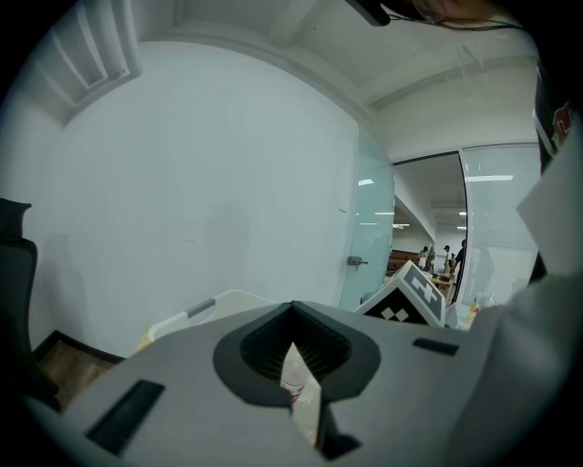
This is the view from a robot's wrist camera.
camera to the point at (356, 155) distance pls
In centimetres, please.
119.7 centimetres
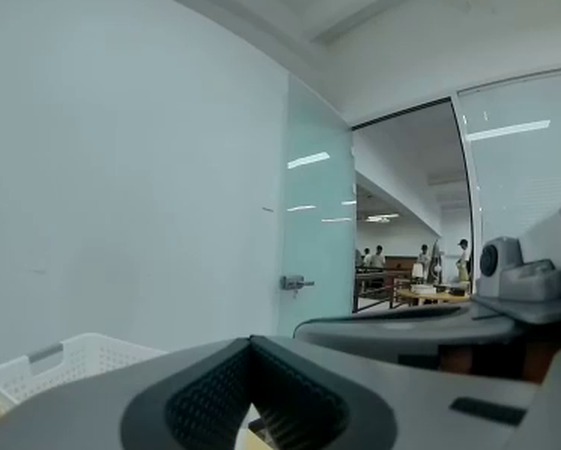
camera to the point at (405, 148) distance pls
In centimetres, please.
332.6 centimetres
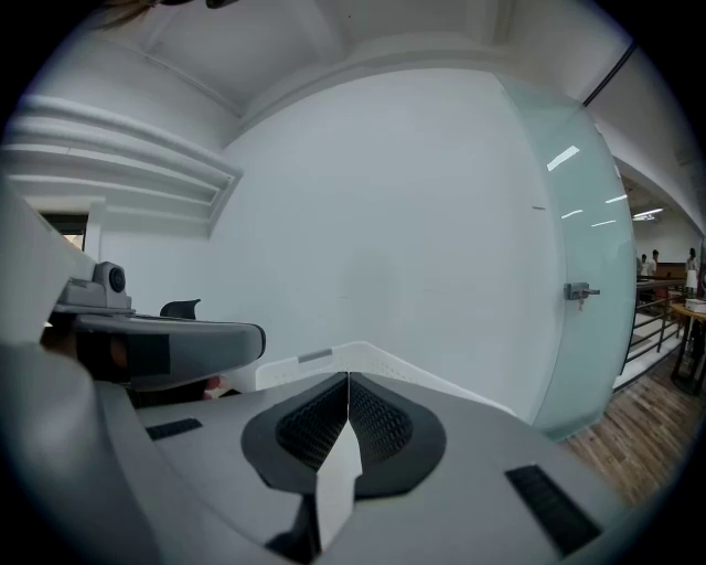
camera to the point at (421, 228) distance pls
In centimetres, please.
71.3 centimetres
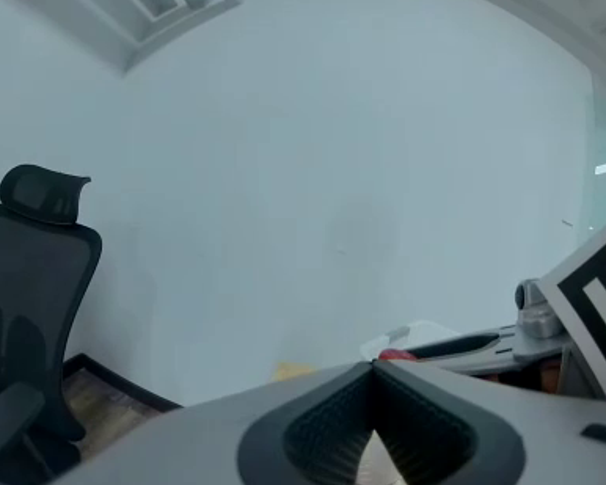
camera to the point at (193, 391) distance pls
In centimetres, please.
102.0 centimetres
